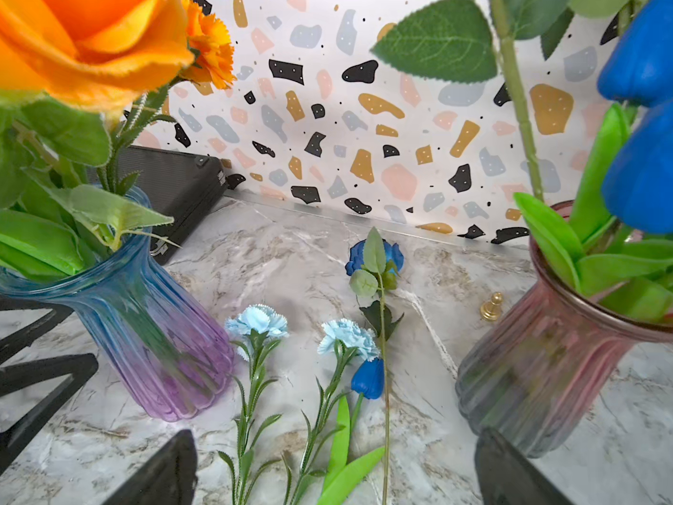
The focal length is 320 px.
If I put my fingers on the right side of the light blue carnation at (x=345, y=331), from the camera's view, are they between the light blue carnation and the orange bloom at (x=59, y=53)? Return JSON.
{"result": "no"}
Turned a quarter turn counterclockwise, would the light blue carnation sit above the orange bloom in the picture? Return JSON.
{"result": "yes"}
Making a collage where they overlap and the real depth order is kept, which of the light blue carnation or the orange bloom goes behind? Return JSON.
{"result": "the light blue carnation"}
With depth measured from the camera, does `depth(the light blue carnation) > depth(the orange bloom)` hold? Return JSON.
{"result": "yes"}
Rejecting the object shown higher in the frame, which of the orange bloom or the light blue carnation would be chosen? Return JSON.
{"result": "the light blue carnation"}
